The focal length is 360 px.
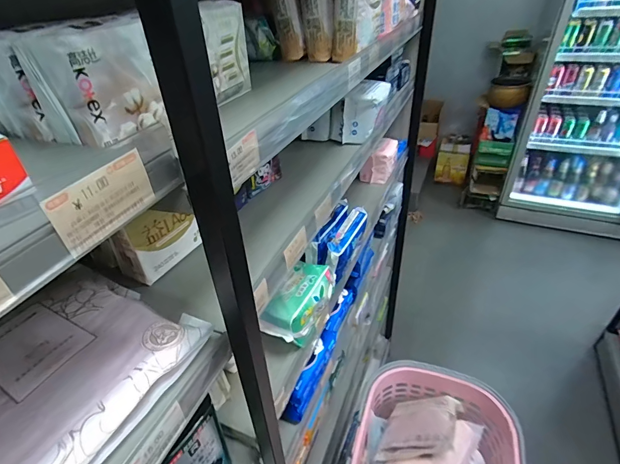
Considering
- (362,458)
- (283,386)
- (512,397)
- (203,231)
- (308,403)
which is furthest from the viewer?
(512,397)

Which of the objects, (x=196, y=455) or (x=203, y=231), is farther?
(x=196, y=455)

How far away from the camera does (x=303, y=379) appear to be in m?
0.603

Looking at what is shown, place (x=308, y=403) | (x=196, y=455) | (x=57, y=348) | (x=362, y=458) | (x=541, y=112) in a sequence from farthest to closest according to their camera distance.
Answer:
(x=541, y=112)
(x=362, y=458)
(x=308, y=403)
(x=196, y=455)
(x=57, y=348)

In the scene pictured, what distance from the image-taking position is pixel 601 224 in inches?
89.60

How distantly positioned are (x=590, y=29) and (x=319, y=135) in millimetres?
1968

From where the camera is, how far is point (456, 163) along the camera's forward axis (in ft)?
8.732

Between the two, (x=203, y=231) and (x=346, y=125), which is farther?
(x=346, y=125)

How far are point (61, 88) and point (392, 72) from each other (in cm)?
72.2

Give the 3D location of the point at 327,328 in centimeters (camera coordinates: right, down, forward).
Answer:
(3.5, 19.4, 72.1)

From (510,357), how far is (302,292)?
1.922 m

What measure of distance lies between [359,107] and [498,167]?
6.739ft

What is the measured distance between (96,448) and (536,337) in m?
2.154

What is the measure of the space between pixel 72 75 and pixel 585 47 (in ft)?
7.846

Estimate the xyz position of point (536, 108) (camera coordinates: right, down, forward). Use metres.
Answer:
(1.300, -0.713, 2.078)

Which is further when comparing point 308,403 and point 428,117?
point 428,117

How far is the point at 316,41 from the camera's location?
0.521 meters

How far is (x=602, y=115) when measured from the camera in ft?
6.423

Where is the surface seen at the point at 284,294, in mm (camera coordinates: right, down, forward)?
(-37, 91, 519)

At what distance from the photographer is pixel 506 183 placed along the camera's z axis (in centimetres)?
235.4

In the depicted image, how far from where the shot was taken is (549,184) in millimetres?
2343

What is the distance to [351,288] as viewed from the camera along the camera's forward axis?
2.621 feet

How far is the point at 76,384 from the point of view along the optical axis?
26.6 cm
